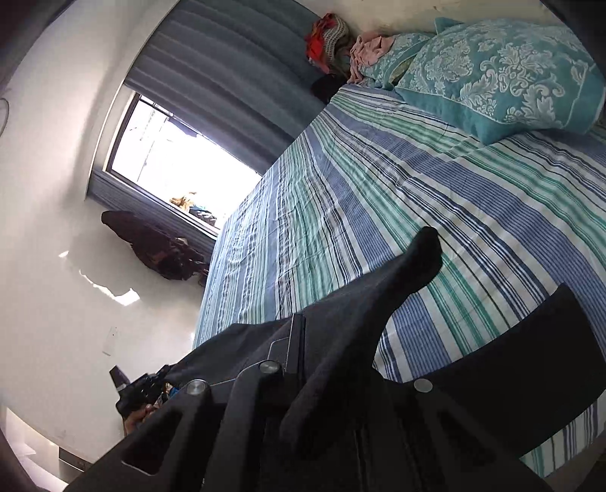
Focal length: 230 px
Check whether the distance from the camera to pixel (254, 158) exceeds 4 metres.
Nope
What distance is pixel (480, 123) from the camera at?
0.29 metres
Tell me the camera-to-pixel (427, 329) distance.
0.27 metres
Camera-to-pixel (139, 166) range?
2.60 metres
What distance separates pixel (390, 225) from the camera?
0.44 metres
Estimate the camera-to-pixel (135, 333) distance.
1.85 metres
